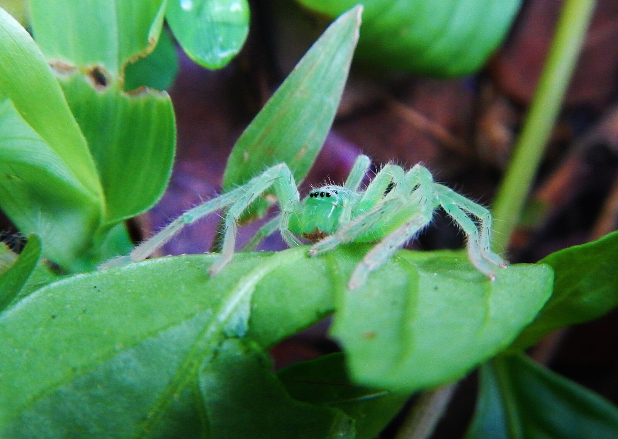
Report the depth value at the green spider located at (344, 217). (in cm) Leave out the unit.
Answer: 6.4
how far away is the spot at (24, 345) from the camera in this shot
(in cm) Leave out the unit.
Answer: 4.9
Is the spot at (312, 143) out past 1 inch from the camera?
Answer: Yes.
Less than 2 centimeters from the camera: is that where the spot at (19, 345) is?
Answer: No.
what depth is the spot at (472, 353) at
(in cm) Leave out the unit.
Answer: 4.4
